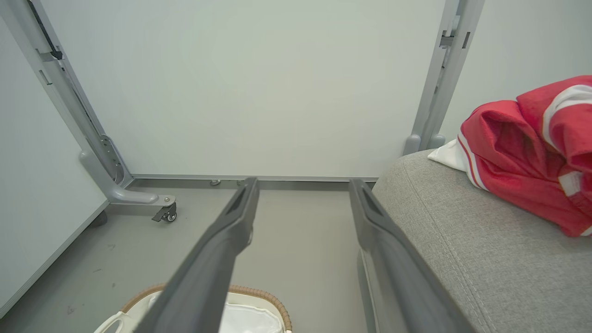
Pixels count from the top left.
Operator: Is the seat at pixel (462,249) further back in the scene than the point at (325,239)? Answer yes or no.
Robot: no
